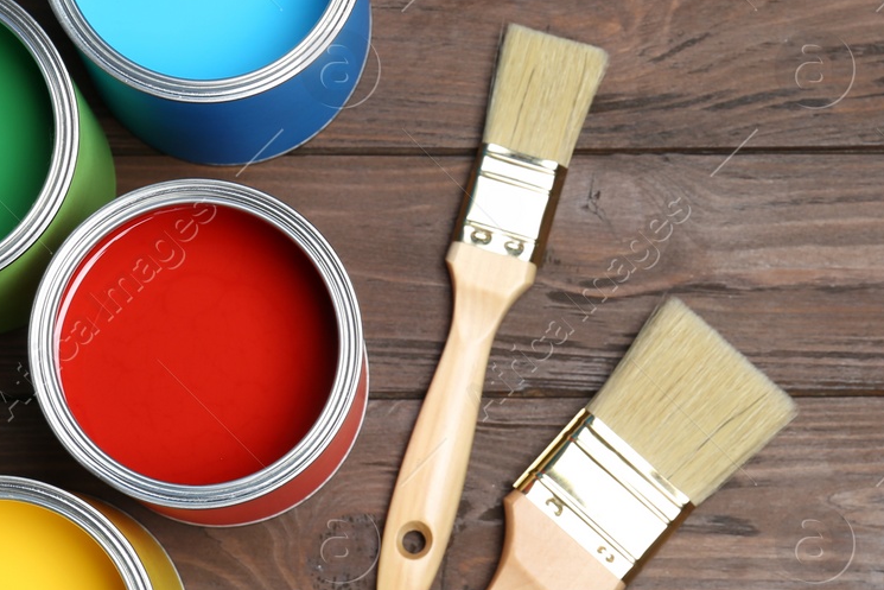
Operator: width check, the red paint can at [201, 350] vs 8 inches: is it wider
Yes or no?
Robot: no
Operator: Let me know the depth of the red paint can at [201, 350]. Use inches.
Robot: 20.1 inches
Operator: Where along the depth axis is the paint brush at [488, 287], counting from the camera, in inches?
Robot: 22.0 inches
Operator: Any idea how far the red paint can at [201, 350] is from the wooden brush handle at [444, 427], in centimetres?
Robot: 9.2 centimetres
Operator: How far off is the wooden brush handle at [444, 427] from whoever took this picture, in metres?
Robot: 0.554 metres
